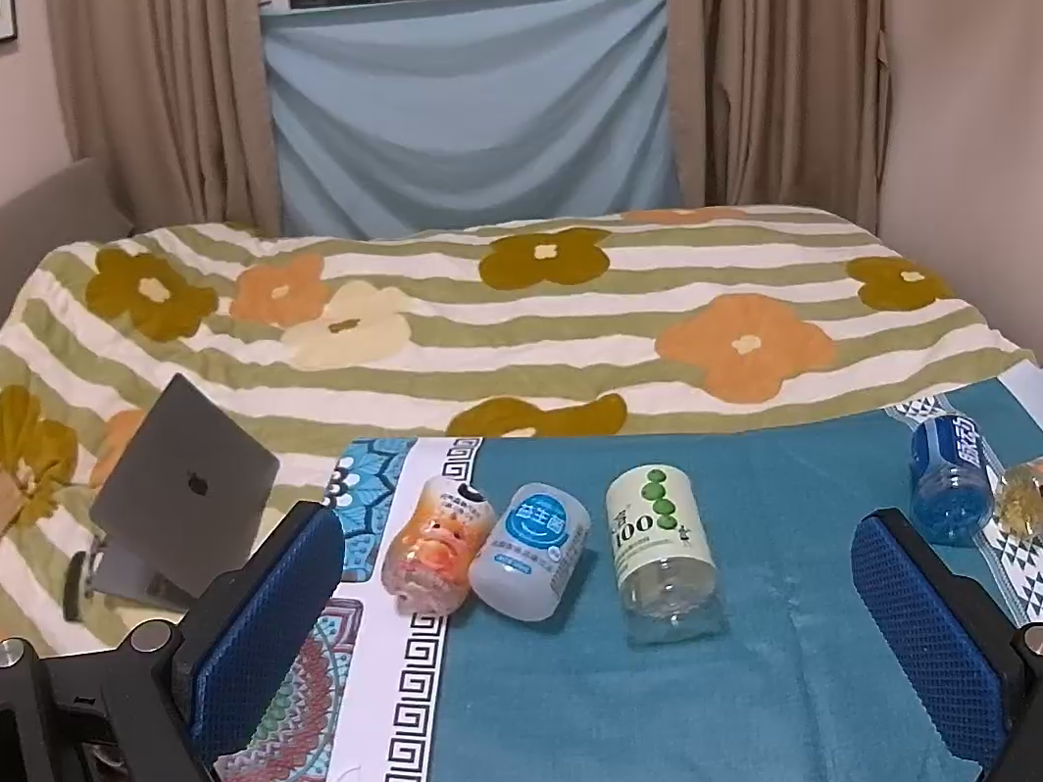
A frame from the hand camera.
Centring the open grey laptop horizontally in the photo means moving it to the right.
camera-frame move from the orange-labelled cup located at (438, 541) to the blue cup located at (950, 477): 35.3 cm right, 2.9 cm up and 1.3 cm forward
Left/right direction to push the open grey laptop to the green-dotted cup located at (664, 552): right.
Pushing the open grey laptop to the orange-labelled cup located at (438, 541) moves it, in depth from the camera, closer
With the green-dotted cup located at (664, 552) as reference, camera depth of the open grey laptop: farther.
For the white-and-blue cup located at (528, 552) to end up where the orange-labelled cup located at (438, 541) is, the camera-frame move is 6.0 cm left, 0.0 cm up and 1.2 cm forward.
